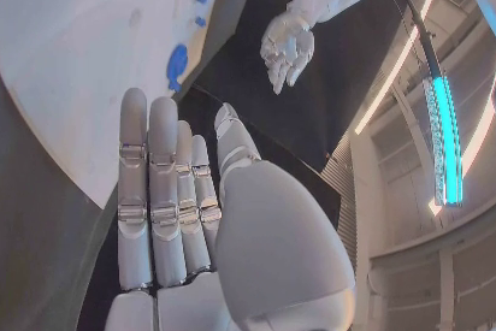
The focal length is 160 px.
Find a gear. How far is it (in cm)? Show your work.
Location: (176, 68)
Opposite edges: (170, 88), (183, 44)
Apparent size = sqrt((183 - 170)^2 + (88 - 44)^2) = 46 px
True size ≈ 7.6 cm
Distance from the camera = focal length * true size / apparent size = 160 * 7.6 / 46 = 26.4 cm
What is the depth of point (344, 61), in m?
0.812
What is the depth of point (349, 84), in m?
0.885
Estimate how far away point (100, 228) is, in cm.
23.2
